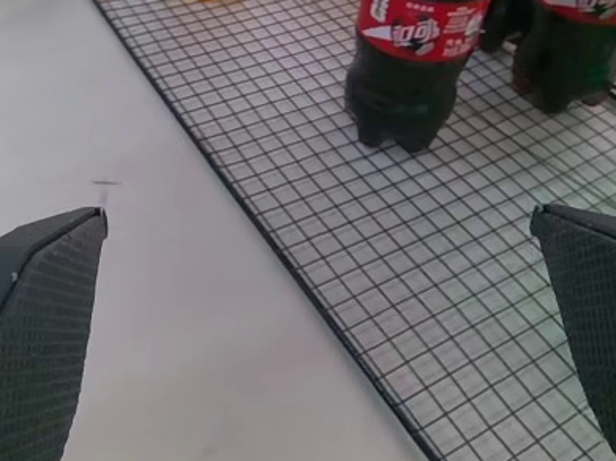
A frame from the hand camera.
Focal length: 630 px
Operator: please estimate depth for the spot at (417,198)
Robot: That's 0.334 m.
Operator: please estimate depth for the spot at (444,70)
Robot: That's 0.309 m.
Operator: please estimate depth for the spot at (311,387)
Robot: That's 0.257 m.
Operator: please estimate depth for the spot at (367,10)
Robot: That's 0.300 m.
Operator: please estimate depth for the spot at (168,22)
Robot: That's 0.418 m.
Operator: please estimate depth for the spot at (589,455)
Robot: That's 0.252 m.
